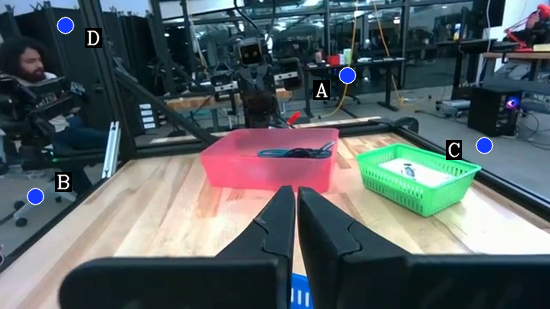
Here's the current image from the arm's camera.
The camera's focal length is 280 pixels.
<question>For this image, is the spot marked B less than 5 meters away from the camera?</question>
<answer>yes</answer>
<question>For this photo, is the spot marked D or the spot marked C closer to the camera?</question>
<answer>spot marked D</answer>
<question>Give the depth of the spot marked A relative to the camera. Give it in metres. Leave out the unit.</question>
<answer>3.84</answer>
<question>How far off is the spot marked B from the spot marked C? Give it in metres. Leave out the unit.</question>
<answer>3.92</answer>
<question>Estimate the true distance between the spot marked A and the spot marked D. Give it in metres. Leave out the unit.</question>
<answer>3.13</answer>
